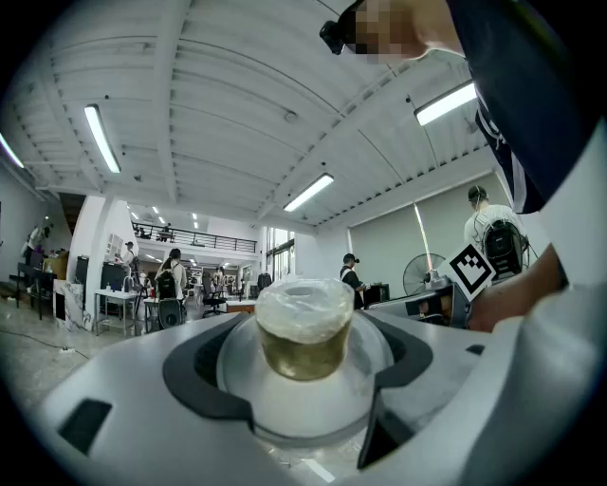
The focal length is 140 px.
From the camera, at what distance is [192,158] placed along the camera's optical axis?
5.576 feet

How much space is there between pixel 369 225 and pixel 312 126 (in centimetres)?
273.4

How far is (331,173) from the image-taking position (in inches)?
92.47

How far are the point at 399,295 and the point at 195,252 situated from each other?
685.3 cm

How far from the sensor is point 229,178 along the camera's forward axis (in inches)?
91.39

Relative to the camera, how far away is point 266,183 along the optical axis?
254.1 cm

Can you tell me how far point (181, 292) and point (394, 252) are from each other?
4.183m

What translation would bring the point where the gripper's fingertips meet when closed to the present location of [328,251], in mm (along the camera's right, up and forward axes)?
(770, -225, 4134)

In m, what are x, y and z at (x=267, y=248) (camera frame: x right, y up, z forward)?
(-1.425, -0.263, 5.773)

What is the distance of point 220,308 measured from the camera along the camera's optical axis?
344.3 cm

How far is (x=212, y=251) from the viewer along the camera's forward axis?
477.6 centimetres

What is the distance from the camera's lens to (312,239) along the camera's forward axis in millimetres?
4844

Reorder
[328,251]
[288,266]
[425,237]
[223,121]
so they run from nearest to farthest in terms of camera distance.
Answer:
1. [223,121]
2. [425,237]
3. [328,251]
4. [288,266]

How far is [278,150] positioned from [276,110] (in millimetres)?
604

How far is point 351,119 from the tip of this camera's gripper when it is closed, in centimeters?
197.9

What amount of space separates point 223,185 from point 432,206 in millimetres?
4217

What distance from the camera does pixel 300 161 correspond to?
2.064m

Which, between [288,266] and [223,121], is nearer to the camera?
[223,121]

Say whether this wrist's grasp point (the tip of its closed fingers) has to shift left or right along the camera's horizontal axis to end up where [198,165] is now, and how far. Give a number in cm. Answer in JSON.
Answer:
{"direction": "left", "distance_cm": 169.4}

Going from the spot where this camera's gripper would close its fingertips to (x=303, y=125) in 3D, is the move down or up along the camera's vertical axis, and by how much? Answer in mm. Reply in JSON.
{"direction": "up", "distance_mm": 1476}

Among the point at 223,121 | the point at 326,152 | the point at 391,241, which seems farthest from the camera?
the point at 391,241

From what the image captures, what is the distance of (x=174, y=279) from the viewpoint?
5.613 feet

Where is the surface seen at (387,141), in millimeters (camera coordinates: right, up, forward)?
(1213, 1433, 1632)

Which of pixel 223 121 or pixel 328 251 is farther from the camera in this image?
pixel 328 251

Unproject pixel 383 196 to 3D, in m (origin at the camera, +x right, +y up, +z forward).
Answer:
(1.865, 1.058, 2.968)

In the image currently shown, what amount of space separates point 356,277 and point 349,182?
178.2cm
